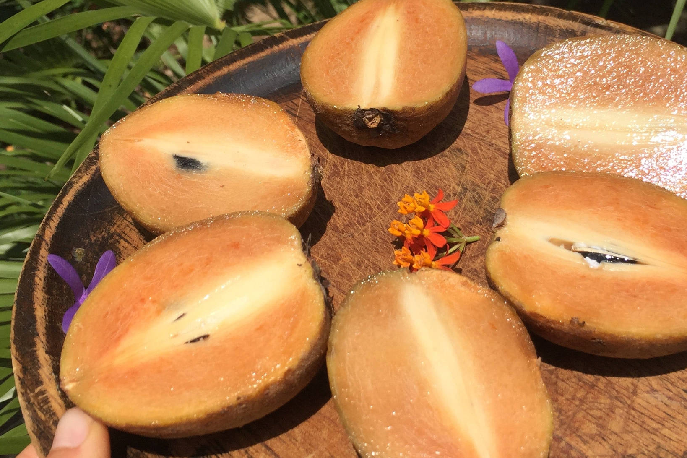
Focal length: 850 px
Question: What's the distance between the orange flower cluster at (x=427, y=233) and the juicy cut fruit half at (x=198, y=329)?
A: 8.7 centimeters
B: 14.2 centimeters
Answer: A

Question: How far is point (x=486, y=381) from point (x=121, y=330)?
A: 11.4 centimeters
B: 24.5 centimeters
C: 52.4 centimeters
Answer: A

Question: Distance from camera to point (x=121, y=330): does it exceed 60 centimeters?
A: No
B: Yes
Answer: A

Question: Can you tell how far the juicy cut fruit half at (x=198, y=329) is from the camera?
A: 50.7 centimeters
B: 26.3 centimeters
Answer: B

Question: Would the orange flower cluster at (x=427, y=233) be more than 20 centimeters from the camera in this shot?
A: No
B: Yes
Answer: B

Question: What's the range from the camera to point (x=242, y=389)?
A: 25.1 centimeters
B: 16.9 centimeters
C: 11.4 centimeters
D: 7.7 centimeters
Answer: A

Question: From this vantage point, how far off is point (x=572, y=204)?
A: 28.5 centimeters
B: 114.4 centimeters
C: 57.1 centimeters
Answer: A

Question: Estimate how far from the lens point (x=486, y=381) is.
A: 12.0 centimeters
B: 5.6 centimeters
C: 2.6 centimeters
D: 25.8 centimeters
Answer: D

